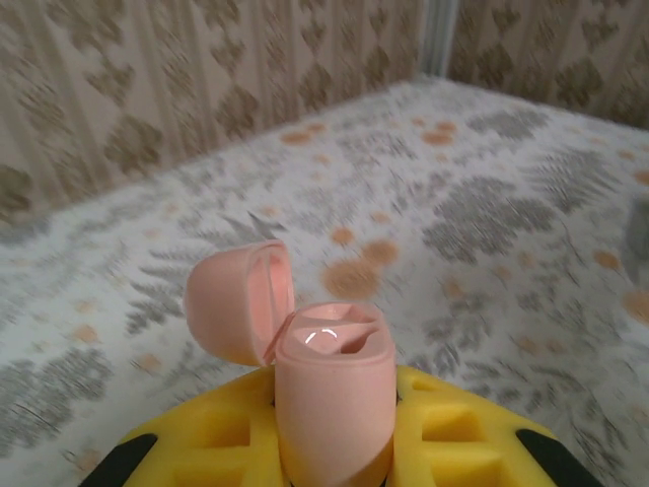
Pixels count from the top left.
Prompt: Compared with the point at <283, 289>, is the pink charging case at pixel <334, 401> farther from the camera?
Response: no

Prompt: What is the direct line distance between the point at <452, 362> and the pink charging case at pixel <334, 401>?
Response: 21.6 centimetres

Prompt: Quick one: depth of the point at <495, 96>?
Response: Close to 62.3 centimetres.

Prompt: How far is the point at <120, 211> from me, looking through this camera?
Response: Maybe 38.7 centimetres.

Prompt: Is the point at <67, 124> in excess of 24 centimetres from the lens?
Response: yes

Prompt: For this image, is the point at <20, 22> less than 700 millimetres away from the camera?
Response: yes

